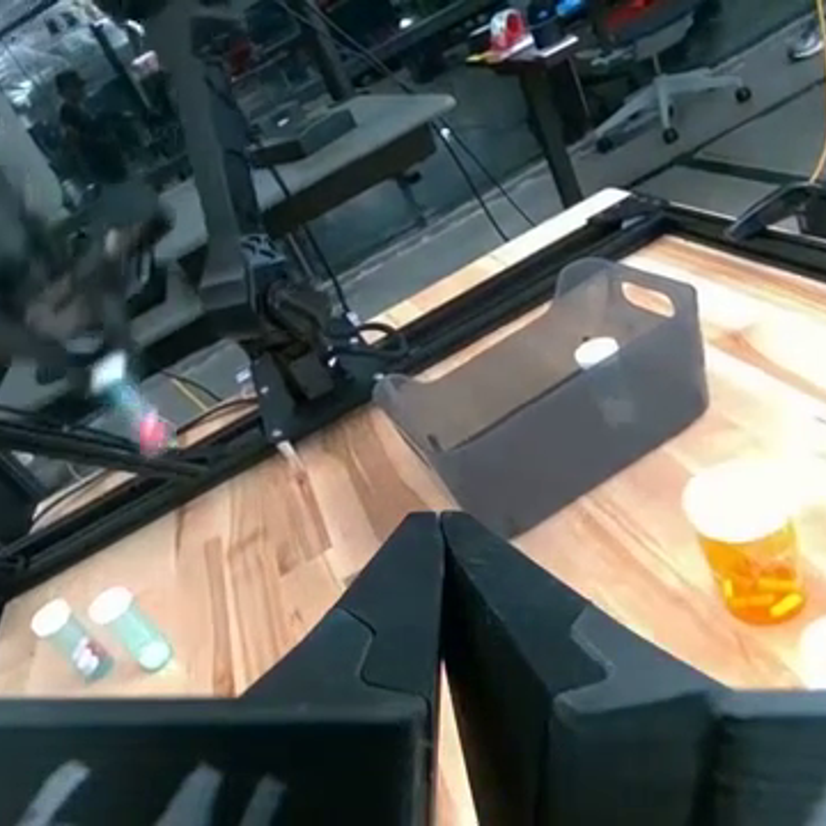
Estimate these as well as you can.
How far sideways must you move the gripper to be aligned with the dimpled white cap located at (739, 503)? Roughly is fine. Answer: 0.15 m right
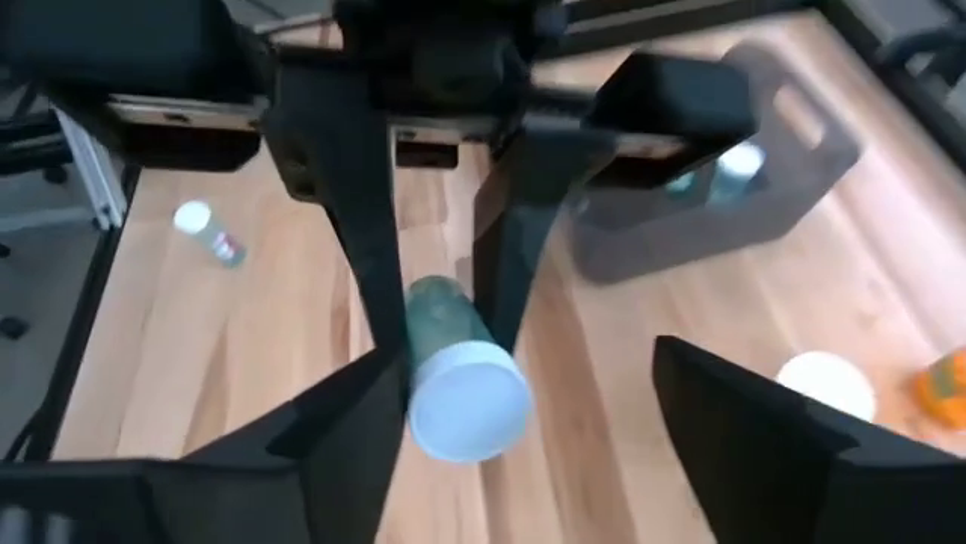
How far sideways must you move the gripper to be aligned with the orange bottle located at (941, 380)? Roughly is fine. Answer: 0.25 m right
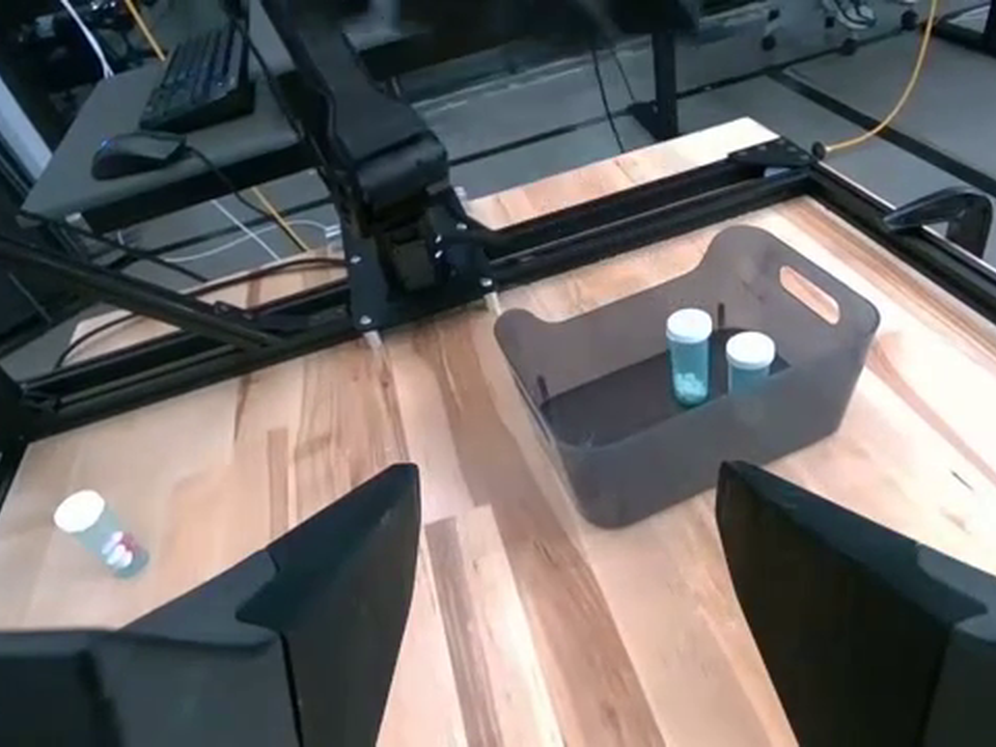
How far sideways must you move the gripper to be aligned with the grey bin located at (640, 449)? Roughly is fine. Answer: 0.05 m right
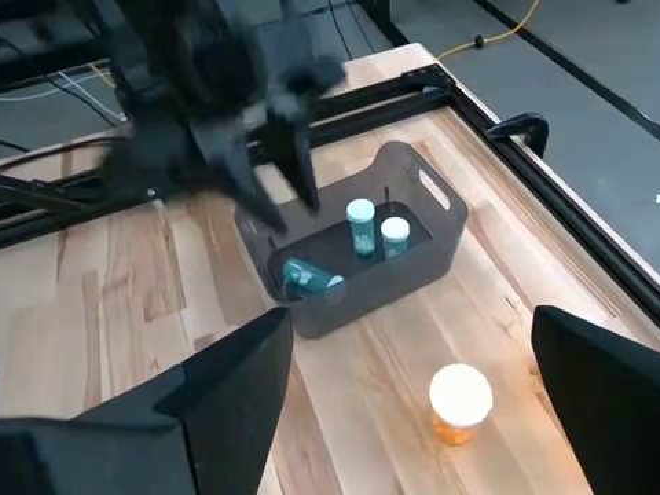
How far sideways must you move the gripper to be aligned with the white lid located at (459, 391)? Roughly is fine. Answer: 0.05 m right
